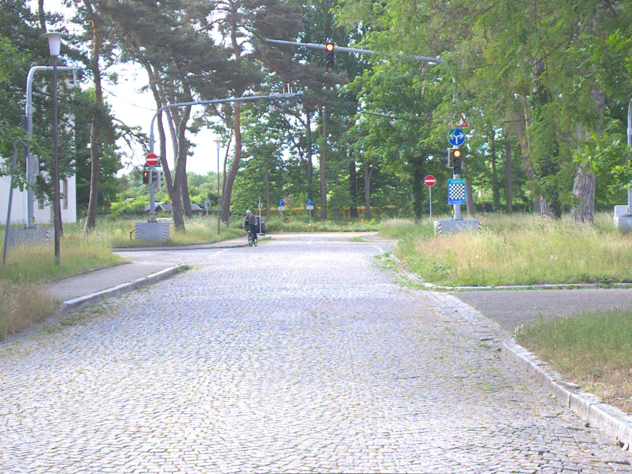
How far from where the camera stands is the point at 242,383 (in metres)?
12.0

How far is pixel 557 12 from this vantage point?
1478 centimetres

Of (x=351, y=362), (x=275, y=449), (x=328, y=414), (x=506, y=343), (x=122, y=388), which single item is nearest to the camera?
(x=275, y=449)

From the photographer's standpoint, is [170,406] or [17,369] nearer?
[170,406]

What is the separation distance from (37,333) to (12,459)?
32.9ft

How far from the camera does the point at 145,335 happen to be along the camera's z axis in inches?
665

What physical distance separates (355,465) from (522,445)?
1.26m

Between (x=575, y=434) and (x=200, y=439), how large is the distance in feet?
8.39

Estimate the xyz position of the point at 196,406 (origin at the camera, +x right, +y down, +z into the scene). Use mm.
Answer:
(-927, 1304, 10515)

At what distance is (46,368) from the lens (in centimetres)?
1353

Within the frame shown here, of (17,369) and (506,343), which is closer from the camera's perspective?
(17,369)

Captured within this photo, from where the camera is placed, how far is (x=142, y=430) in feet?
31.0

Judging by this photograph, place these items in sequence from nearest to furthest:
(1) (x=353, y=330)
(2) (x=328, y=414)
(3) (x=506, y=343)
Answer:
(2) (x=328, y=414) → (3) (x=506, y=343) → (1) (x=353, y=330)

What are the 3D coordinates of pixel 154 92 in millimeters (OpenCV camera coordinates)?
(-7518, -6714, 63216)

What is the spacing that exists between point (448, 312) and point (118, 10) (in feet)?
146

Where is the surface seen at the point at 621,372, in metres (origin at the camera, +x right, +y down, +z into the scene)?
(2.57, 1.14, 11.35)

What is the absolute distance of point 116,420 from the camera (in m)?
9.92

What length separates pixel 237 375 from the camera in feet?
41.2

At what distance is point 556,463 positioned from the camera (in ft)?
26.1

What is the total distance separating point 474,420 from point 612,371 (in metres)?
1.92

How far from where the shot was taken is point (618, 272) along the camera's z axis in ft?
86.1

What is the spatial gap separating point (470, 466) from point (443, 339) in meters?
8.10

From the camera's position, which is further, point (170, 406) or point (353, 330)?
point (353, 330)
